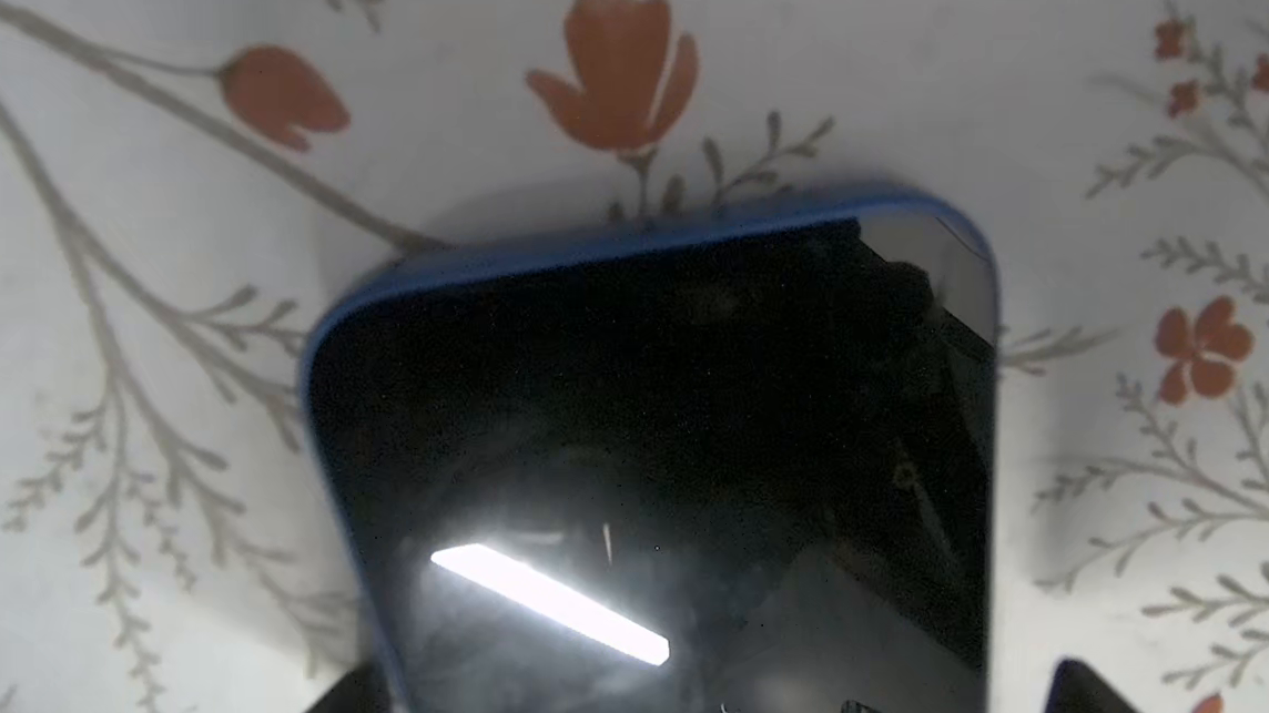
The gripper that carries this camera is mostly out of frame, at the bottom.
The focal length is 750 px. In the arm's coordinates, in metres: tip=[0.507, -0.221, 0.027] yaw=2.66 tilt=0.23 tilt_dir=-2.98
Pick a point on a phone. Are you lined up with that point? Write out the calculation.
Phone: at (655, 442)
Spot straight below the gripper: (707, 698)
Gap right in the image ~ -0.006 m
Gap up in the image ~ 0.034 m
Image right, in the arm's axes = (cos(yaw), sin(yaw)) = (cos(2.66), sin(2.66)) = (-0.886, 0.463)
Image up, in the arm's axes = (-sin(yaw), cos(yaw)) = (-0.463, -0.886)
Move = gap right * image right + gap up * image up = -0.006 * (-0.886, 0.463) + 0.034 * (-0.463, -0.886) = (-0.010, -0.033) m
New position = tip + move = (0.507, -0.221) + (-0.010, -0.033) = (0.497, -0.254) m
Length of the move = sqrt((-0.010)**2 + (-0.033)**2) = 0.034 m
Lined up (within 0.02 m)? 0.034 >= 0.02, so no
